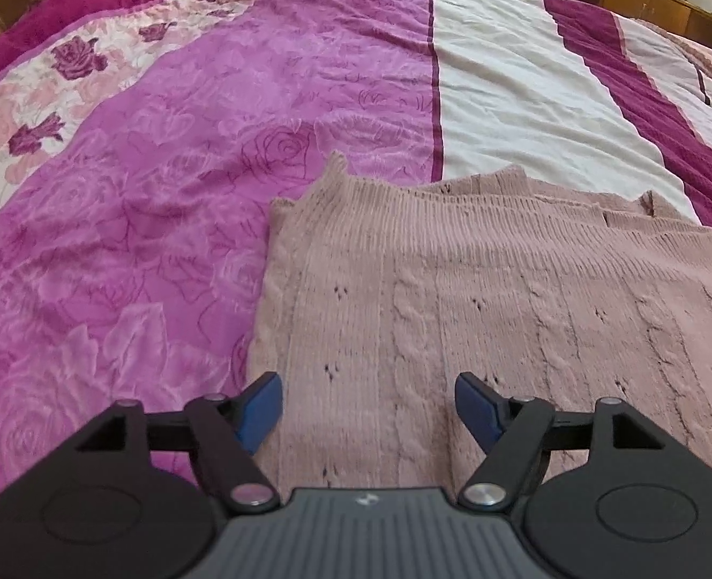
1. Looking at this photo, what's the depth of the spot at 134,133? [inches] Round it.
About 14 in.
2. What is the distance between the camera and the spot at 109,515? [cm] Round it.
It's 5 cm away.
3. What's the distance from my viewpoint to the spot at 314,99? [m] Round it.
Approximately 0.39 m.
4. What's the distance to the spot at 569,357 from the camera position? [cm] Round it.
That's 19 cm.
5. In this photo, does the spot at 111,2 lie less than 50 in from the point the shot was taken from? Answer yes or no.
Yes
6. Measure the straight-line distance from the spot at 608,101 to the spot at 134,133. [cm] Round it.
Straight line: 62 cm.
